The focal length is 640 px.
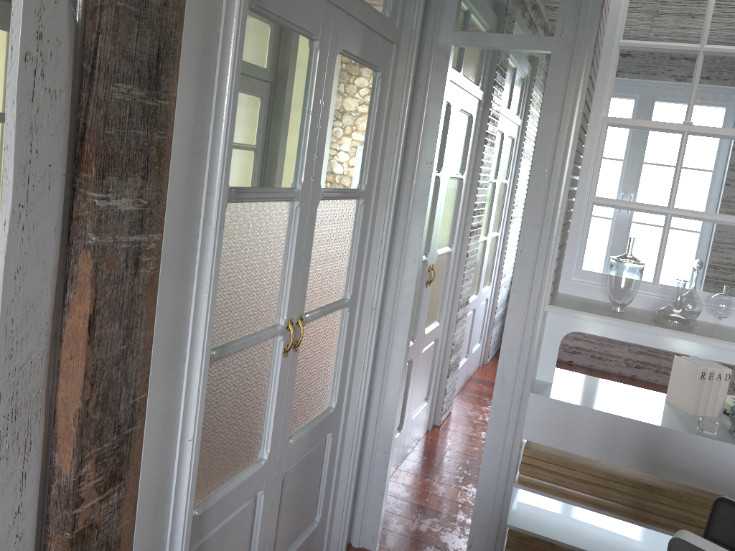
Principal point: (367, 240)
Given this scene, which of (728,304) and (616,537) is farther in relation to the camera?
(616,537)

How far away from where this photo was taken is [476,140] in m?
3.83

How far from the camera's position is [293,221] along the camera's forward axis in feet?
6.18

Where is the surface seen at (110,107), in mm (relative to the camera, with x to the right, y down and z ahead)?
(-435, -223, 1075)

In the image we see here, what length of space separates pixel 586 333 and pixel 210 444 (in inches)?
195

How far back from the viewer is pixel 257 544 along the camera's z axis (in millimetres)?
2021

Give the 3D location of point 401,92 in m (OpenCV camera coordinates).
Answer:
(0.13, -0.56, 2.39)

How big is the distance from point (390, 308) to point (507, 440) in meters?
0.69

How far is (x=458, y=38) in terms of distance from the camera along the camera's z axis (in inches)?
96.2

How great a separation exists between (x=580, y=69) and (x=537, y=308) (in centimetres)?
88

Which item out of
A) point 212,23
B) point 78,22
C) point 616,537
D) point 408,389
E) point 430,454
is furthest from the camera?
point 430,454

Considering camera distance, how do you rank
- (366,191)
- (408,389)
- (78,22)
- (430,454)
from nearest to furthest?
(78,22) < (366,191) < (408,389) < (430,454)

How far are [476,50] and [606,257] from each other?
1520 millimetres

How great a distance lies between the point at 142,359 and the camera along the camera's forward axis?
127 cm

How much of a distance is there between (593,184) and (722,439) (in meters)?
1.06

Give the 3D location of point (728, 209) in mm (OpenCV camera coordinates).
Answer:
(1402, -117, 2465)

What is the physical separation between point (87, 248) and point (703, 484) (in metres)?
2.19

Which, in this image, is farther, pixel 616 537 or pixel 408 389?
pixel 408 389

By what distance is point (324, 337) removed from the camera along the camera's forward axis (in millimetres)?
2269

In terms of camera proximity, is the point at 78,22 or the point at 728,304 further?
the point at 728,304

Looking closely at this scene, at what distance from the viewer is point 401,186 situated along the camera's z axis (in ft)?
8.42

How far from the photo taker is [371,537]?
2.73 m

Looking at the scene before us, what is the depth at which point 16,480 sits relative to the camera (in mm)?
1084
